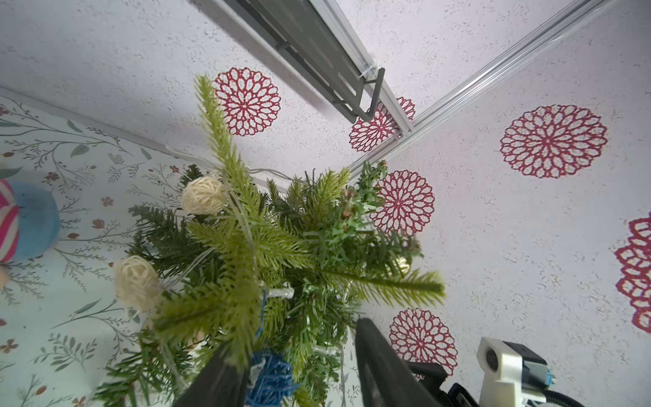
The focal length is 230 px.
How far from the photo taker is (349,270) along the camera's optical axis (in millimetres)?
151

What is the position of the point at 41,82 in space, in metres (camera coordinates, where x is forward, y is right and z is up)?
(0.375, -0.443, 0.185)

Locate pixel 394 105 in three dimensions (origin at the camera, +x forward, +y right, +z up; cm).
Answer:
(60.3, 22.5, 24.0)

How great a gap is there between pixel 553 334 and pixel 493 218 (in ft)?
0.81

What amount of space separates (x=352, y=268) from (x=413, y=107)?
25.94 inches

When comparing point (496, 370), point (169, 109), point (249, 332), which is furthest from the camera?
point (169, 109)

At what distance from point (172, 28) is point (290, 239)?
0.41m

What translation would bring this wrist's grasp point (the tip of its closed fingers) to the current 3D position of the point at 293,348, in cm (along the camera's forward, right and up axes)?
(6.2, -1.1, -4.5)

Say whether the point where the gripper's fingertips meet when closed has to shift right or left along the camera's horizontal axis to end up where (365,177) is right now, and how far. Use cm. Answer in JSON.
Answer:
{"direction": "right", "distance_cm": 4.1}

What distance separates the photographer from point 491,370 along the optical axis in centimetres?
24.0

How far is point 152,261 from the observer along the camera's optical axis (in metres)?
0.23

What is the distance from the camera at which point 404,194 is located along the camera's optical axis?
28.80 inches

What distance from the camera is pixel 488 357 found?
0.813ft

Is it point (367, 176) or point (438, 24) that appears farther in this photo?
point (438, 24)

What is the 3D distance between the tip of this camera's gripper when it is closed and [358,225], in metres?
0.07

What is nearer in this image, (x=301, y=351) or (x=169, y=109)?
(x=301, y=351)

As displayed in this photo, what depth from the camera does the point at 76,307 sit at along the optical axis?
290 millimetres

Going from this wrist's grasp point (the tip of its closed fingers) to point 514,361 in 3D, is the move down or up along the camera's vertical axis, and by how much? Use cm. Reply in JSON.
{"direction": "down", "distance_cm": 9.6}

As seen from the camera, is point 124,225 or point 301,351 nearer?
point 301,351

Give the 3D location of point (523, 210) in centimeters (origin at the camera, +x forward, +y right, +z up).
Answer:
(54.2, 51.2, -1.9)

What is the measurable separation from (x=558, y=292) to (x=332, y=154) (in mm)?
626

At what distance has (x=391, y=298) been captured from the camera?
5.12 inches

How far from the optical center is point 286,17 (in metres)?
0.33

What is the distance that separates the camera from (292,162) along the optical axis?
734 mm

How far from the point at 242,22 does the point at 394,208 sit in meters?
0.61

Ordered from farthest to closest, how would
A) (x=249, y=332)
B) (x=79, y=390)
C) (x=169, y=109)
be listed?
1. (x=169, y=109)
2. (x=79, y=390)
3. (x=249, y=332)

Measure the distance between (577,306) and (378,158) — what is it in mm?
560
